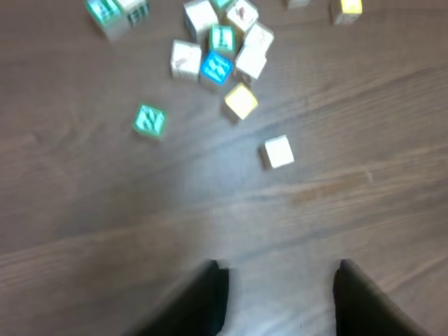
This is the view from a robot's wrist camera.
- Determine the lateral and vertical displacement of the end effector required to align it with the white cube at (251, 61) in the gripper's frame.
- left: 22 millimeters and up: 28 millimeters
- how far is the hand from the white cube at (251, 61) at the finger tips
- approximately 316 millimeters
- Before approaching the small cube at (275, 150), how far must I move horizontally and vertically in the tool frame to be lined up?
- right: 7 millimeters and down: 70 millimeters
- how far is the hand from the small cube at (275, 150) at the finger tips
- approximately 278 millimeters
